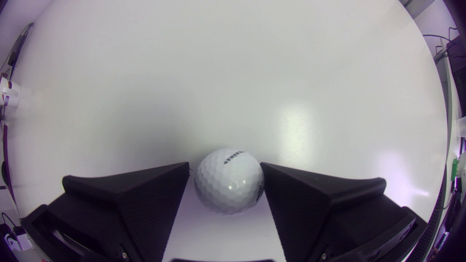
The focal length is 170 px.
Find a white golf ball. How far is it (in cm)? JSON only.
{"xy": [228, 179], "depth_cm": 9.1}
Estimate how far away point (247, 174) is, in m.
0.096
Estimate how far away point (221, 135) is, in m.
0.124
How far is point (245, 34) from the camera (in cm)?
13.3
